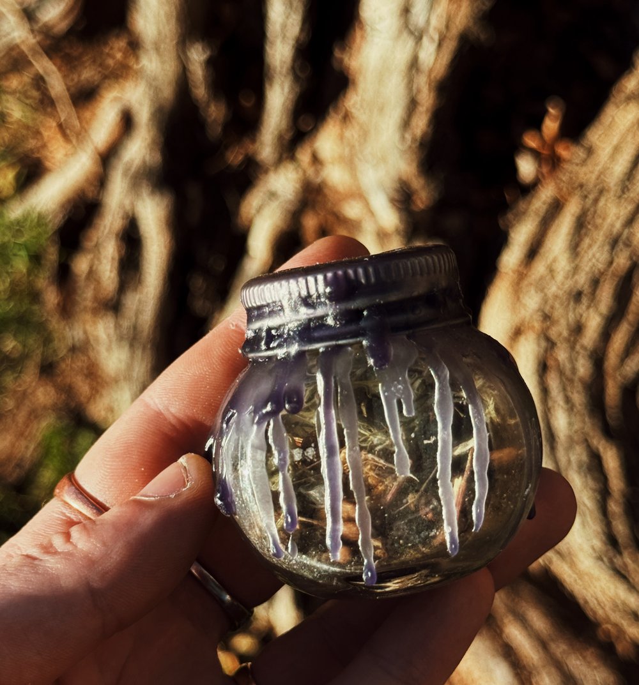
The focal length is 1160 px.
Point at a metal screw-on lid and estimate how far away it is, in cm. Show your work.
Location: (353, 300)
Edge pixels: (247, 318), (457, 279)
Size in pixels = √((457 - 247)² + (318 - 279)²) = 214 px
Real size ≈ 4.3 cm
Distance from the camera = focal length × real size / size in pixels = 1160 × 4.3 / 214 = 23.3 cm
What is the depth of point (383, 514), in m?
0.23
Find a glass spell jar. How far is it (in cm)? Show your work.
Location: (374, 428)
Edge pixels: (344, 261), (404, 590)
Size in pixels = √((404 - 344)² + (590 - 261)²) = 334 px
Real size ≈ 6.7 cm
Distance from the camera = focal length × real size / size in pixels = 1160 × 6.7 / 334 = 23.3 cm
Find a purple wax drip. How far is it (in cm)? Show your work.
Location: (356, 460)
Edge pixels: (341, 351), (370, 583)
Size in pixels = √((370 - 341)² + (583 - 351)²) = 234 px
Real size ≈ 4.6 cm
Distance from the camera = focal length × real size / size in pixels = 1160 × 4.6 / 234 = 22.8 cm
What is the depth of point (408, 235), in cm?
33.9
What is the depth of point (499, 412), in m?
0.23
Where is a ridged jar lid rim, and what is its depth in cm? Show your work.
Location: (354, 274)
Edge pixels: (243, 290), (454, 257)
Size in pixels = √((454 - 243)² + (290 - 257)²) = 214 px
Real size ≈ 4.3 cm
Distance from the camera = focal length × real size / size in pixels = 1160 × 4.3 / 214 = 23.3 cm
